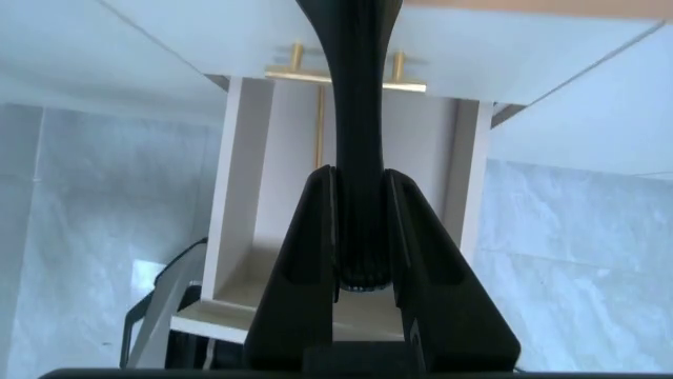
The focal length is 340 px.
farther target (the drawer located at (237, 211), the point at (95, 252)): the point at (95, 252)
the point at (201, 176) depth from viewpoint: 39.6 inches
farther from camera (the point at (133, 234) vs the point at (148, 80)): the point at (133, 234)
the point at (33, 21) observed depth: 13.4 inches
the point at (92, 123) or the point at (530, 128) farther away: the point at (92, 123)
